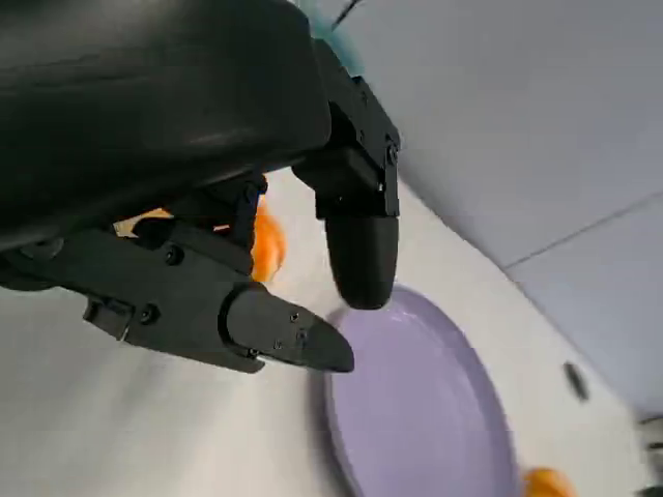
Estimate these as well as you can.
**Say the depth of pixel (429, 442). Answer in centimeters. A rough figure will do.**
31 centimeters.

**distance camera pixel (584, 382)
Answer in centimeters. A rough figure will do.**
60 centimeters.

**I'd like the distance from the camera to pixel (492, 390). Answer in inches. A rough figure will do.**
14 inches.

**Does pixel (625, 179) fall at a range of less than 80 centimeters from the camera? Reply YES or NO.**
YES.

